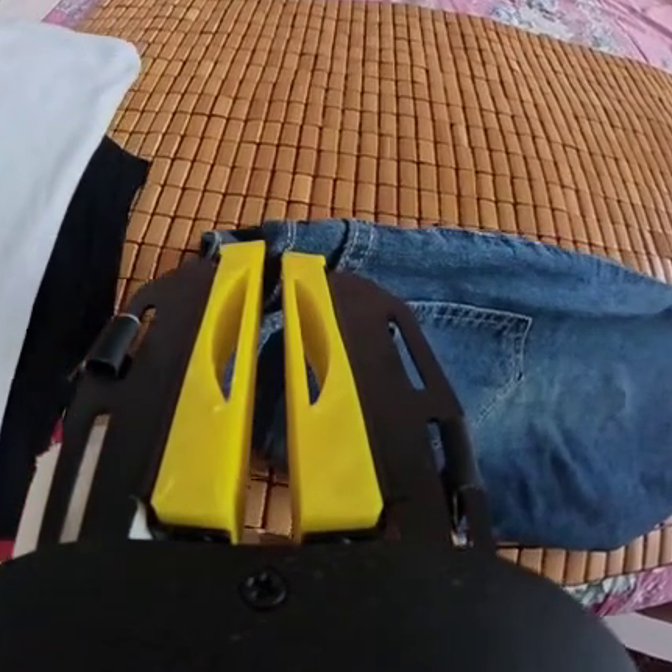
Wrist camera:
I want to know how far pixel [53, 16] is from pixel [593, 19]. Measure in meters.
1.21 meters
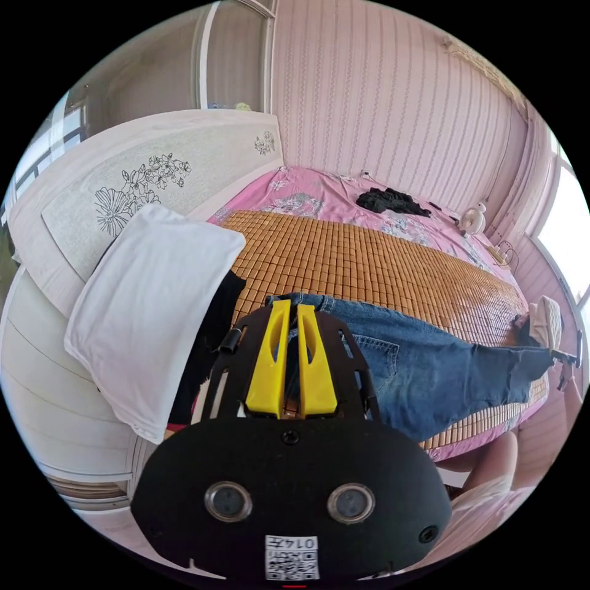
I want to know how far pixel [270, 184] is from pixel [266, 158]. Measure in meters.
0.32 meters
